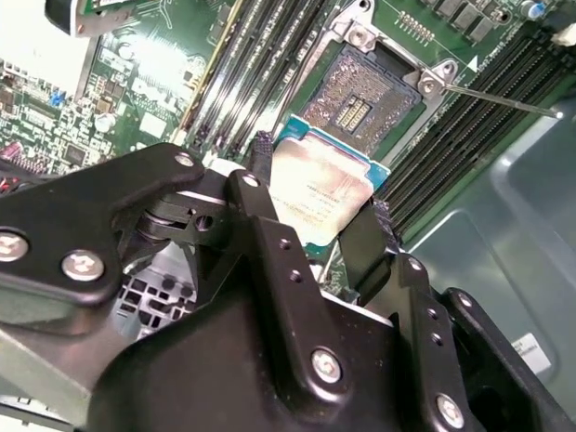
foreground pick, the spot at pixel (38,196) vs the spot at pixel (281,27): The spot at pixel (38,196)
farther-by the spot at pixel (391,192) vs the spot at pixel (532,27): 59 mm
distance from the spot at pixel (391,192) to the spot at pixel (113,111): 176 mm
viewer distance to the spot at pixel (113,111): 212 mm
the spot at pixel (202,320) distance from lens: 67 mm
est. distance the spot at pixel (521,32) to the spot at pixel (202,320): 207 mm
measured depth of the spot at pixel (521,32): 182 mm
